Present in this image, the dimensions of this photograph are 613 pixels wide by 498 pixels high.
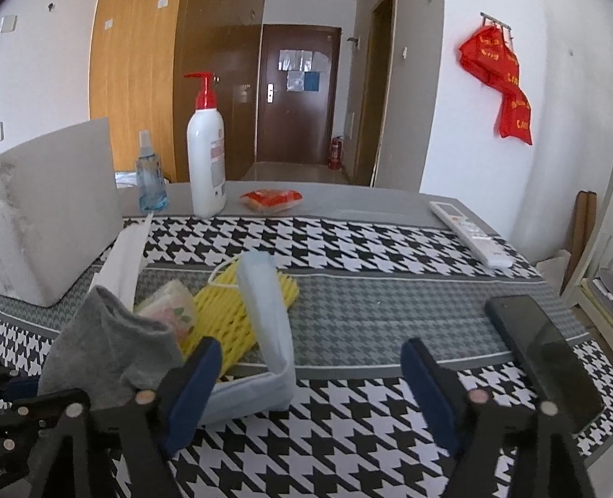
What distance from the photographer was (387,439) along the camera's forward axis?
0.127 m

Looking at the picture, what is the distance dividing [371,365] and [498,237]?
366mm

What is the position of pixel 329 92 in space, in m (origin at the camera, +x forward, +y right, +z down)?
(3.297, 0.300, -2.122)

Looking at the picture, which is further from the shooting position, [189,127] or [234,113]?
[234,113]

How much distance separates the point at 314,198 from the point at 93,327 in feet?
1.219

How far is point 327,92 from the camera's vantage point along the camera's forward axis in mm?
3297

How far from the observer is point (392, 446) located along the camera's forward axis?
122 millimetres

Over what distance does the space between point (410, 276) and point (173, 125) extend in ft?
4.634

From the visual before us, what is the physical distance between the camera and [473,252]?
32.6cm

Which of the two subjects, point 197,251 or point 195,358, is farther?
point 197,251

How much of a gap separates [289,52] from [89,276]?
12.593 feet

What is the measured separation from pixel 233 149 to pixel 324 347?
104.12 inches

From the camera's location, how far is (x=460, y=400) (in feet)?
0.209

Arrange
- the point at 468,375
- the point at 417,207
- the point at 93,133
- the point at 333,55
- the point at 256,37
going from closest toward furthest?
the point at 468,375
the point at 93,133
the point at 417,207
the point at 256,37
the point at 333,55

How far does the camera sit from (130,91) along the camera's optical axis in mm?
1074

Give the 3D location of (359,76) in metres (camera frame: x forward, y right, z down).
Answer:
(2.625, 0.578, -1.951)

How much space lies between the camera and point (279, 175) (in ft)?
10.480

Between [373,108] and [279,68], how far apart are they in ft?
5.288

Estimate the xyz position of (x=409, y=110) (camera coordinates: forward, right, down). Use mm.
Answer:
(1365, 588, -808)

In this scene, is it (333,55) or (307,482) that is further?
(333,55)

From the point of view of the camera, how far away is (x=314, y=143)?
11.997ft

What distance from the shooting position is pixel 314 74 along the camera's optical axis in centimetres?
316.2

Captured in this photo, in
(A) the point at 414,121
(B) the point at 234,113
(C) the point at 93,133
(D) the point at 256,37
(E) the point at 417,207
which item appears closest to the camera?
(C) the point at 93,133
